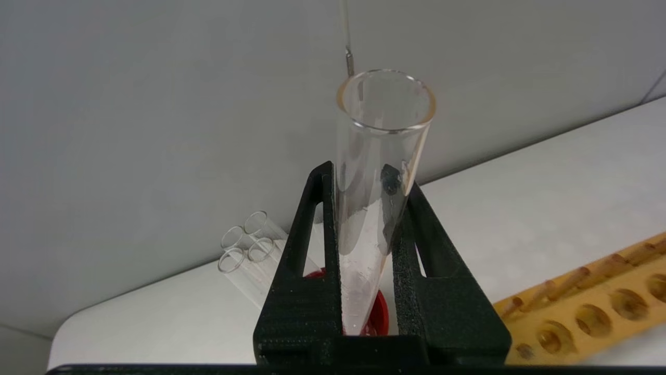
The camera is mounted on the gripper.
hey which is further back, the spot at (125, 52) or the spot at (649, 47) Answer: the spot at (649, 47)
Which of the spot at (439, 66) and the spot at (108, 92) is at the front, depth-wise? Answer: It's the spot at (108, 92).
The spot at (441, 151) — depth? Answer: Depth: 394 millimeters.
